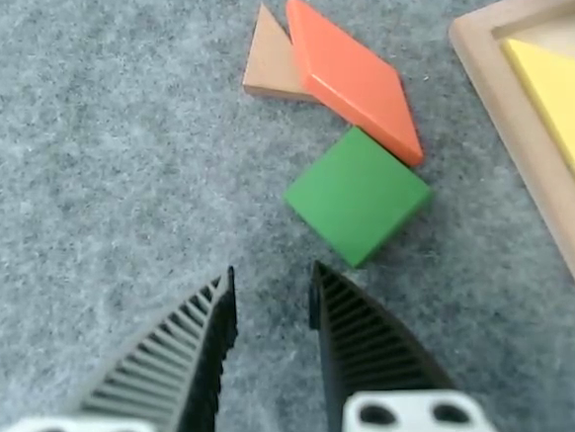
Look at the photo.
What's the distance from my viewpoint to the orange parallelogram at (x=353, y=79)? Round it. Say it as you would aloud.
=> Fifteen centimetres
How far away does the green square at (x=359, y=196) sit from the point where this was shot? Round it. Say it as you would aloud.
=> Fourteen centimetres
distance from camera to the tan triangle at (x=267, y=62)? Round it. Say it as you would aloud.
=> Sixteen centimetres
Tell which is farther away: the spot at pixel (x=409, y=216) or the spot at pixel (x=124, y=123).
=> The spot at pixel (x=124, y=123)
Please estimate how far the orange parallelogram at (x=353, y=79) lies from the spot at pixel (x=409, y=216). Round it. Say it as you would aloud.
=> Five centimetres
Given the spot at pixel (x=126, y=21) and the spot at pixel (x=489, y=339), return the one farther from the camera.
=> The spot at pixel (x=126, y=21)
Need depth of the spot at pixel (x=170, y=40) from the camera. Round it. Say it as you would aloud.
=> Seventeen centimetres
Tell me the distance between the camera and the spot at pixel (x=43, y=107). Round it. Say it as you would aloud.
=> Seventeen centimetres
